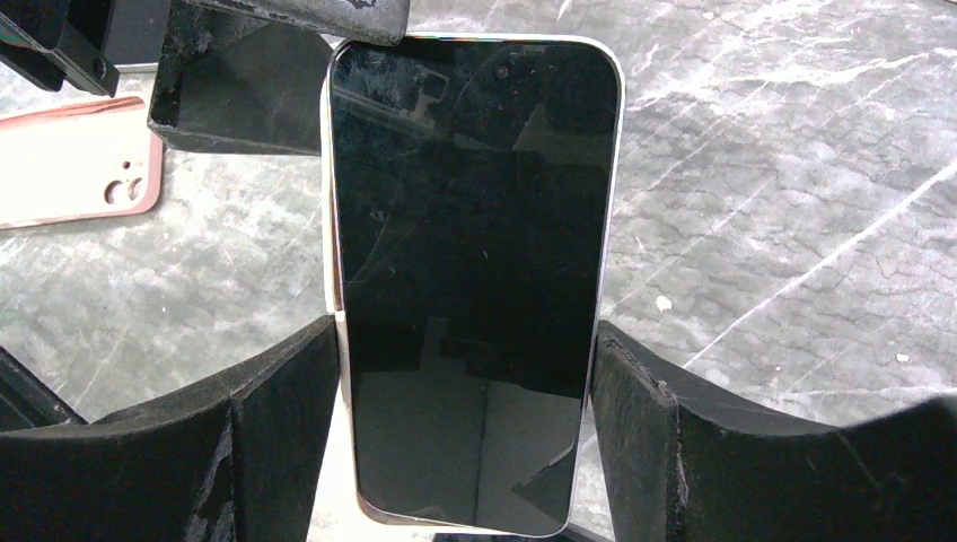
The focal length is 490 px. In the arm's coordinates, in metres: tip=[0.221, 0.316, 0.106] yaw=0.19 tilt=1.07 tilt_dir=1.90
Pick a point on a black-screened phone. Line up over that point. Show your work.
Black-screened phone: at (474, 272)
Spot straight below the gripper: (468, 330)
Gap right in the picture ≈ 0.010 m
Gap up in the picture ≈ 0.012 m
Picture right, in the arm's axes = (cos(yaw), sin(yaw)) = (cos(0.19), sin(0.19)) = (0.982, 0.189)
Picture up, in the arm's axes = (-sin(yaw), cos(yaw)) = (-0.189, 0.982)
Move = gap right × picture right + gap up × picture up = 0.010 × (0.982, 0.189) + 0.012 × (-0.189, 0.982) = (0.008, 0.014) m
Target = tip + move = (0.221, 0.316) + (0.008, 0.014) = (0.229, 0.330) m
Length of the move = √(0.008² + 0.014²) = 0.016 m
Lined up already (within 0.02 m)? 0.016 < 0.02, so yes
